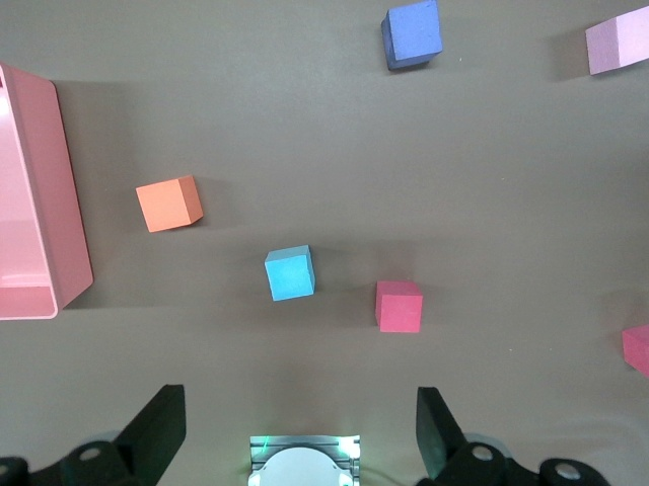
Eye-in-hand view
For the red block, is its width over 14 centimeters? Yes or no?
No
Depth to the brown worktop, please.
56.9 centimeters
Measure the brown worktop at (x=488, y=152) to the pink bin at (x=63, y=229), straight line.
60.9 centimeters
